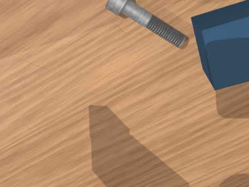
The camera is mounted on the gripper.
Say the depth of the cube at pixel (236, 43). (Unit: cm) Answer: 14.4 cm
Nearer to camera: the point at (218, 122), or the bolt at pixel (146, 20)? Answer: the bolt at pixel (146, 20)
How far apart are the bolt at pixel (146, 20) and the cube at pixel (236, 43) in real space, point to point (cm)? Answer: 4.6 cm
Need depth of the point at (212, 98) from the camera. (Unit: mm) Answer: 190 mm
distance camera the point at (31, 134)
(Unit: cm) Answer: 20.3 cm
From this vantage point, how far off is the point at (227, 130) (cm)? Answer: 19.8 cm
